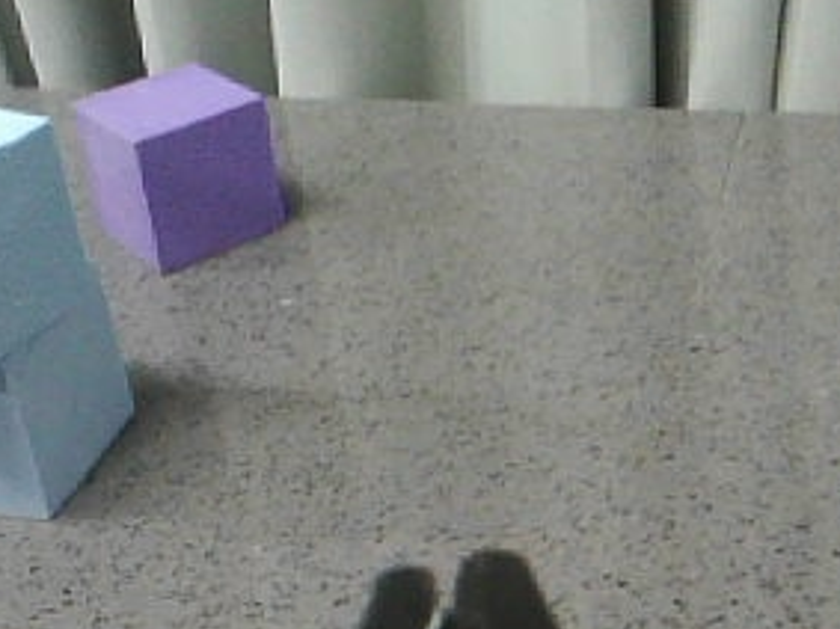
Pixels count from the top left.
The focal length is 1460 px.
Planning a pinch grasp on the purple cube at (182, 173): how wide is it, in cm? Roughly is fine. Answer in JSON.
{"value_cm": 8}
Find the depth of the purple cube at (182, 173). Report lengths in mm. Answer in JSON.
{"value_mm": 586}
